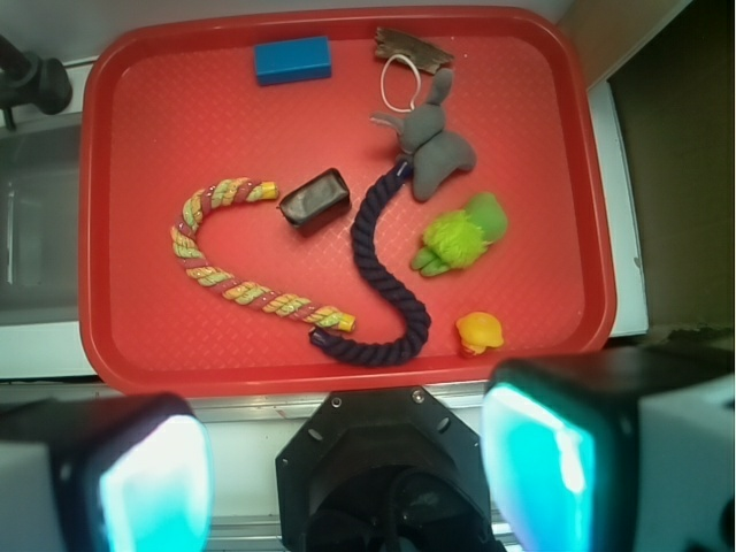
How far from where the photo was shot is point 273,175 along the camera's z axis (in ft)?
0.945

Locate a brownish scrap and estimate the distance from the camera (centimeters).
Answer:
(412, 47), 29.2 centimeters

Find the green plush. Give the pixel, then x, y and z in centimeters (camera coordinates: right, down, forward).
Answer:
[461,236], at (7.8, -3.1, 26.3)

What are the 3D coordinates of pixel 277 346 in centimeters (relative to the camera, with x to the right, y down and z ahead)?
(-5.2, 4.8, 27.6)

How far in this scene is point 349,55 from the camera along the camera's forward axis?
299mm

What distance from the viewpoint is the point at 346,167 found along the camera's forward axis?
0.289 m

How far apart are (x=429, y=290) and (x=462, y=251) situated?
0.039 m

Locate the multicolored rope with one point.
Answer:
[217,270]

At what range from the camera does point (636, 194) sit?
0.295m

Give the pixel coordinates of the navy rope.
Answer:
(384, 288)

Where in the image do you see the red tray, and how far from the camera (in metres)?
[105,138], 0.285 metres

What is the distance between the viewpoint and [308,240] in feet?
0.929

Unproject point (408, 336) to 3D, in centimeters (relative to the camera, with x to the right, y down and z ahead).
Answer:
(4.2, 3.9, 27.0)

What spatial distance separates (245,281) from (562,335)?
242 mm

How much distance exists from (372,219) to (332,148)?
66 mm

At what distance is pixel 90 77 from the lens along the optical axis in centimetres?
27.8

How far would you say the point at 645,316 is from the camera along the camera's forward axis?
0.294 m

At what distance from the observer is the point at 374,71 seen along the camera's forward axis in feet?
0.976

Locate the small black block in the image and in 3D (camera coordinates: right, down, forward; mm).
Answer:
(314, 199), at (-23, -53, 247)

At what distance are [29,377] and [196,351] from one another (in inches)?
5.68
